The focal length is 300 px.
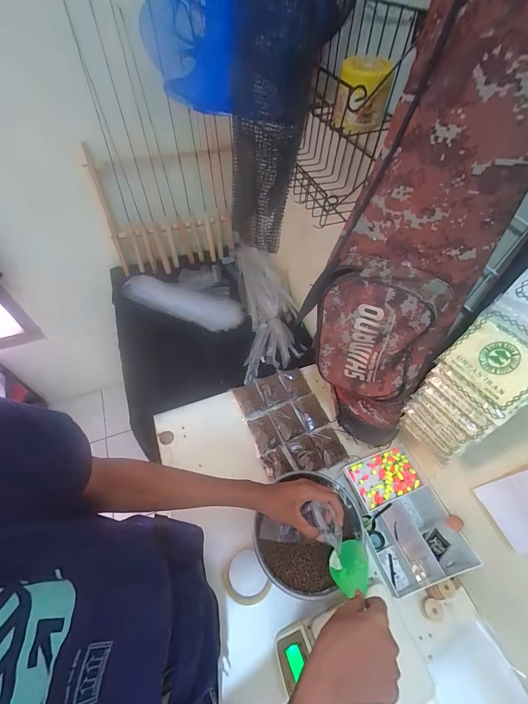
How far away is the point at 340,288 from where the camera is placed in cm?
39.6

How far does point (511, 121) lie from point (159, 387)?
3.148 feet

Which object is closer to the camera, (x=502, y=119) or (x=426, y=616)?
(x=502, y=119)

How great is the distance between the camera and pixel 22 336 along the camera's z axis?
1.124m

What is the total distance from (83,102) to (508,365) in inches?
41.85

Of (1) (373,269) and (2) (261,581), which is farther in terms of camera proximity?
(2) (261,581)

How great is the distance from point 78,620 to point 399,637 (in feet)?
1.774

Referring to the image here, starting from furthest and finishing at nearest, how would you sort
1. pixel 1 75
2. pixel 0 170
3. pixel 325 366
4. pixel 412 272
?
pixel 0 170 > pixel 1 75 > pixel 325 366 > pixel 412 272

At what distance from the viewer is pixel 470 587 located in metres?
0.543

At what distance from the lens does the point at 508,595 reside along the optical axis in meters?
0.477

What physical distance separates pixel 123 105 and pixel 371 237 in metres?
0.801

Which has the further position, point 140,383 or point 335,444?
point 140,383

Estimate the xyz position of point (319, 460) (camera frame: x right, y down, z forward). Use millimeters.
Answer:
(128, 253, 691)

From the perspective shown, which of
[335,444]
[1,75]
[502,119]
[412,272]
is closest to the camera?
[502,119]

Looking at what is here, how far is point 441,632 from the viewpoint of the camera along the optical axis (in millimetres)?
534

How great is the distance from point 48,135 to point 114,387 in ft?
3.432

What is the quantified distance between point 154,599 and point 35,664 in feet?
0.422

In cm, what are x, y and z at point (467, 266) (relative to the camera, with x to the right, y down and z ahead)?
(21.4, -8.9, 31.3)

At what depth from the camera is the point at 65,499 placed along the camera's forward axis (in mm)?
277

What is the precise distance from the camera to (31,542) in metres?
0.224

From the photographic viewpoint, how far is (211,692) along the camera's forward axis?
17.56 inches

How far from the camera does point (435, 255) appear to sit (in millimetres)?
320

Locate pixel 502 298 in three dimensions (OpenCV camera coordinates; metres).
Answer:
(0.263, -0.059, 0.329)
